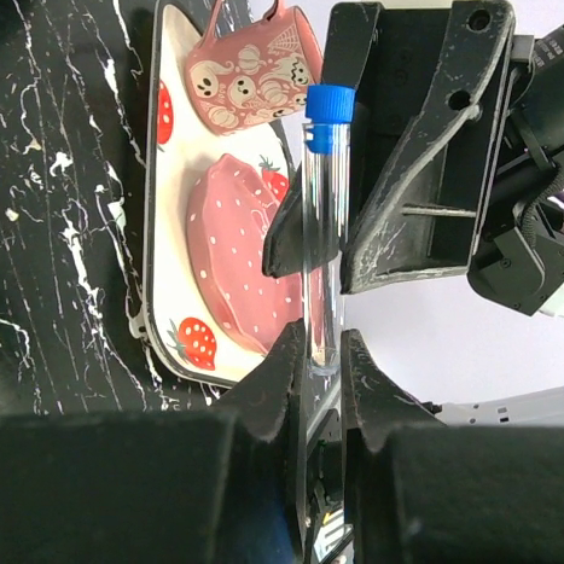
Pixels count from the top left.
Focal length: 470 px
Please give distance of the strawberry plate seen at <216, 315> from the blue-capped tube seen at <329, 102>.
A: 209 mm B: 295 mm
B

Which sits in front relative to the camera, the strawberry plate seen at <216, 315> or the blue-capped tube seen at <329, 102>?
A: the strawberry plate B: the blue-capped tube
B

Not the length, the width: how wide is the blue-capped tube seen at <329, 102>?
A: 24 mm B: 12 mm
B

